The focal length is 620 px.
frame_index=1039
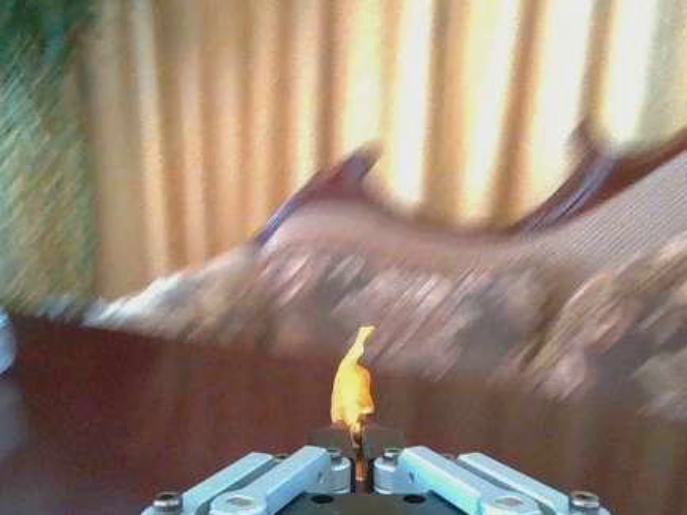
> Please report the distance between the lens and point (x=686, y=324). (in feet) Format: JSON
{"result_ft": 3}
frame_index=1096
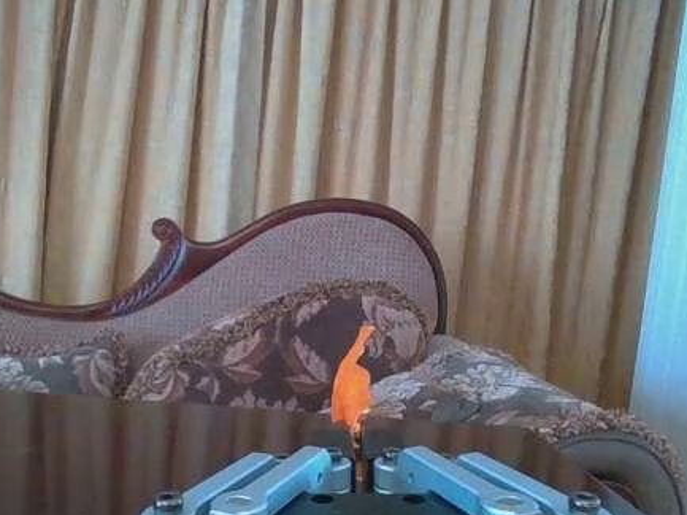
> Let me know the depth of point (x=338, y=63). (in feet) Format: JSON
{"result_ft": 8}
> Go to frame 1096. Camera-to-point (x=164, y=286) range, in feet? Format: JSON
{"result_ft": 6}
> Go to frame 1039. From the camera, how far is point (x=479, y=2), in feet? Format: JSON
{"result_ft": 6}
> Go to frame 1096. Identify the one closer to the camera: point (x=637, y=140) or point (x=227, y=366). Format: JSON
{"result": "point (x=227, y=366)"}
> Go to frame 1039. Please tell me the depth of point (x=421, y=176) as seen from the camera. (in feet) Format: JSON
{"result_ft": 6}
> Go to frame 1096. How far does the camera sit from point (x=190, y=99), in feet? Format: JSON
{"result_ft": 7}
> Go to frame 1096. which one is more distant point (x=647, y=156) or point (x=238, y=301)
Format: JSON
{"result": "point (x=647, y=156)"}
